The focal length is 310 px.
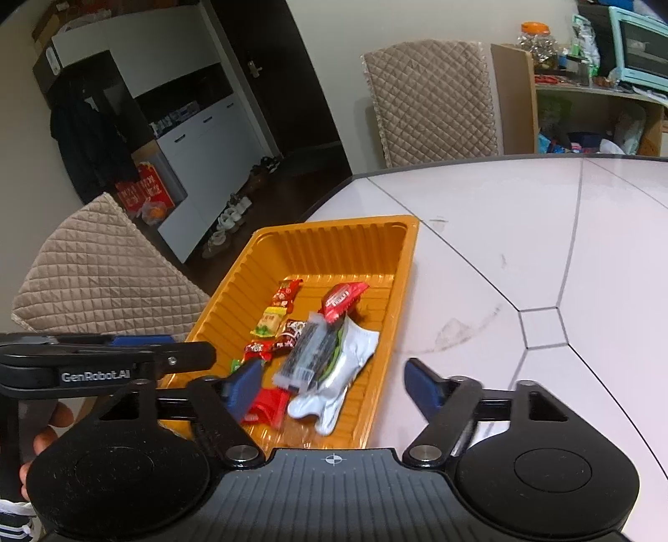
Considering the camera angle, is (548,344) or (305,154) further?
(305,154)

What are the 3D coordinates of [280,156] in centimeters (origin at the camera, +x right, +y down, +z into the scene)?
(-55.8, -136.5, 299.0)

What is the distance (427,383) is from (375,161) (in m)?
1.43

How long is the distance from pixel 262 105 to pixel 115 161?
1643mm

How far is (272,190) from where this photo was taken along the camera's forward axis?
2522 mm

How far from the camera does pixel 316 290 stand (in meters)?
0.39

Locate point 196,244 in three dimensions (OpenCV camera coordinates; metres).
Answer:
(-0.998, -0.322, 2.084)

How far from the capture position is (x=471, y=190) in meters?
0.43

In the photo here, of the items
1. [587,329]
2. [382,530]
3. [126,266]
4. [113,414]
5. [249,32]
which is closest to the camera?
[382,530]

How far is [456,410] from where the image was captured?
2.92 inches

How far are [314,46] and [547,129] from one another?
1024 millimetres

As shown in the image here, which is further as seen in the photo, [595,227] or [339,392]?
[595,227]

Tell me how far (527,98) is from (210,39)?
2799mm

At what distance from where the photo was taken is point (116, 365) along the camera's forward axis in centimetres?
11.7

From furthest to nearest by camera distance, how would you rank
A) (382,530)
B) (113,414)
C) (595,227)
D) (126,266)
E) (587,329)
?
(126,266), (595,227), (587,329), (113,414), (382,530)

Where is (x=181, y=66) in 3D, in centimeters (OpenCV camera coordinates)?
(-122.0, -178.2, 179.8)

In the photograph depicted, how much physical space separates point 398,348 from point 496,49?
1.20 metres

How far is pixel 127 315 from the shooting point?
704mm

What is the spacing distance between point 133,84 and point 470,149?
207.7cm

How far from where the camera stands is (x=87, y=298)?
60.9cm

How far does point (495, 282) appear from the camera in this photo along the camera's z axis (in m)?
0.31

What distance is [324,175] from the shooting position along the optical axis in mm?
2391

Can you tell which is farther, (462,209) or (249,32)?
(249,32)
